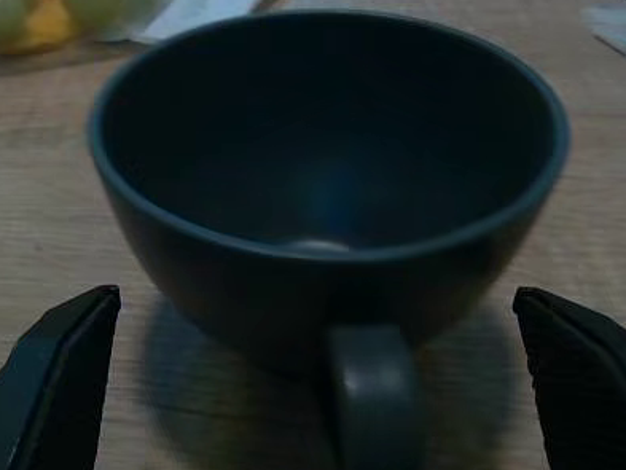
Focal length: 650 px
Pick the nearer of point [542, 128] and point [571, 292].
Point [542, 128].
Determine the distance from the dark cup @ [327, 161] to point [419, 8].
19.9cm.
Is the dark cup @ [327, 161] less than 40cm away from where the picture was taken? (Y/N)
Y.
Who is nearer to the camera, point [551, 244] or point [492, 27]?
Point [551, 244].
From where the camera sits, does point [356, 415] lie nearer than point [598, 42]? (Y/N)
Y.
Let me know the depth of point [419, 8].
34.7cm.
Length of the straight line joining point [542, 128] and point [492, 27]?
21.2cm.
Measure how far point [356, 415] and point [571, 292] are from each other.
12.1cm.
